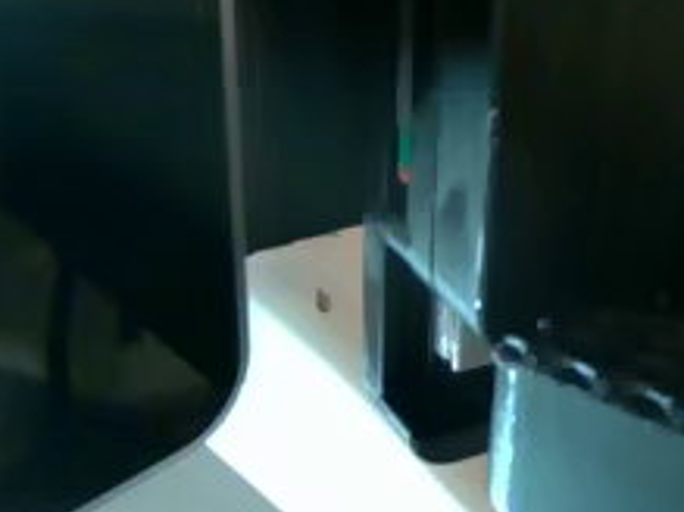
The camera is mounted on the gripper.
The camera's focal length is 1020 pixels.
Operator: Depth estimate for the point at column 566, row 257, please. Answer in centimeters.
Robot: 8.0
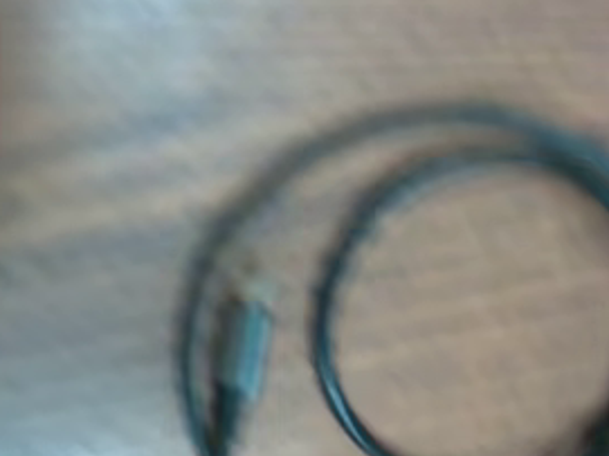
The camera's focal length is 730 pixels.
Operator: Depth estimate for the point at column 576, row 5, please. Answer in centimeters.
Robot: 19.2
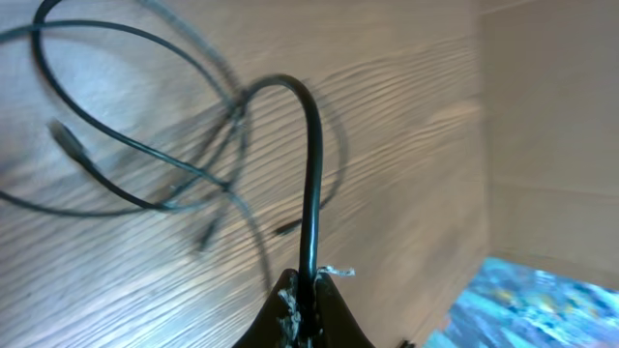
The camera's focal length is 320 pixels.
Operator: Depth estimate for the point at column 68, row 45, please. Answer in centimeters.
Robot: 22.1
